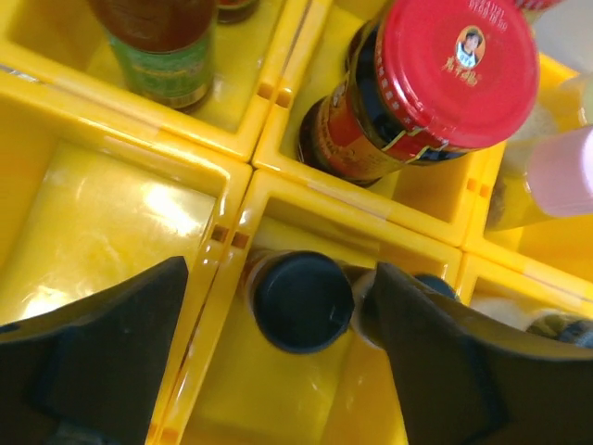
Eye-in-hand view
| the green-labelled bottle at (x=162, y=46) horizontal side vs hand | Left. |
| lateral gap to the black-capped bottle at (x=301, y=301) | 0.9 cm to the right. |
| the red-lidded jar at (x=454, y=69) lateral offset | 6.2 cm to the right. |
| gripper tip distance to the pink-capped bottle at (x=556, y=176) | 15.6 cm. |
